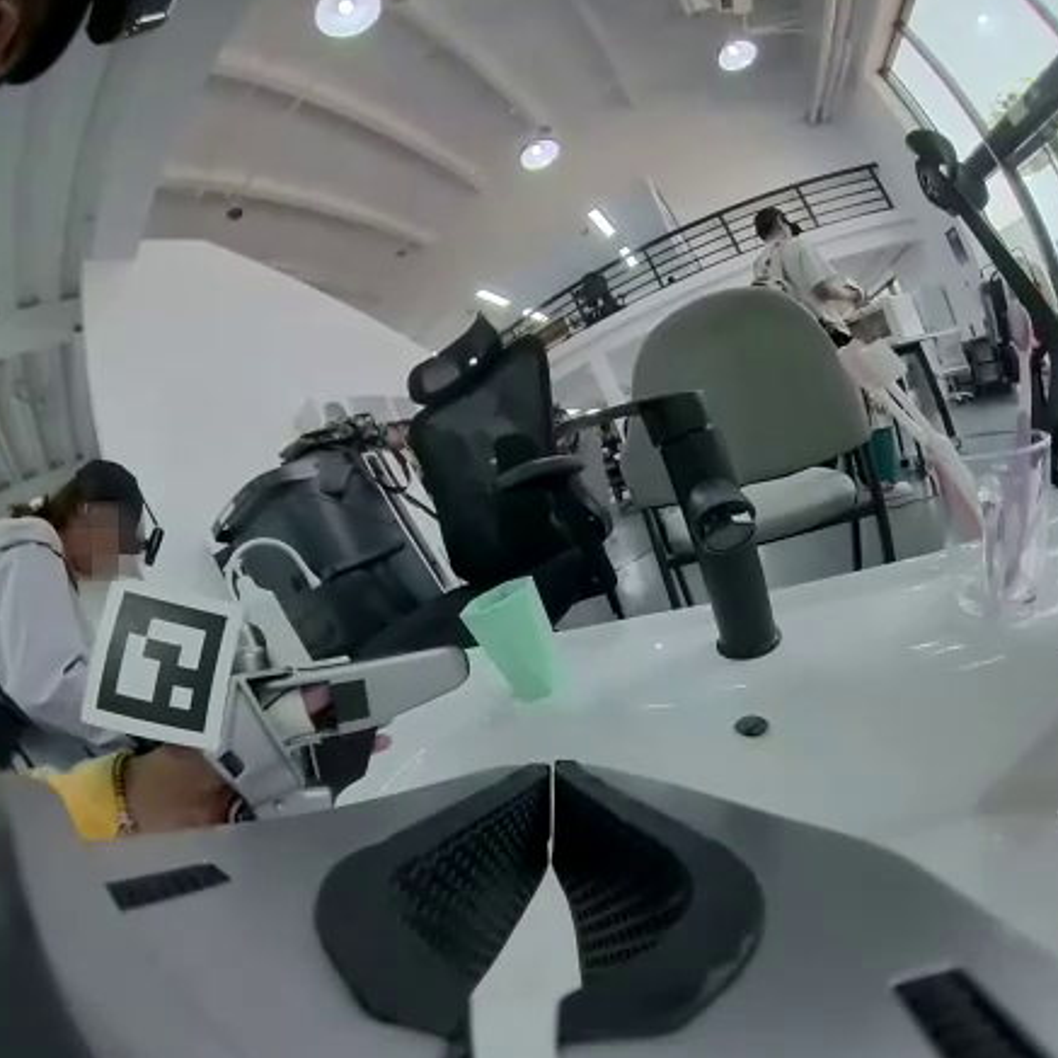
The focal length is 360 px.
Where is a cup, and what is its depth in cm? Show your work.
Position in the image: (512, 625)
Edge pixels: (490, 657), (550, 627)
Size in the image = √((550 − 490)² + (657 − 627)²) = 67 px
Real size ≈ 5.6 cm
Depth = focal length × real size ÷ size in the image = 360 × 5.6 ÷ 67 = 30.1 cm
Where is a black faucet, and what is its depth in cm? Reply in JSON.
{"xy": [722, 519], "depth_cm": 13.8}
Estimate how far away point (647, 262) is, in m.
4.363
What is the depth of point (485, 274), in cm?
442.8
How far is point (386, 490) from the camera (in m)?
1.173
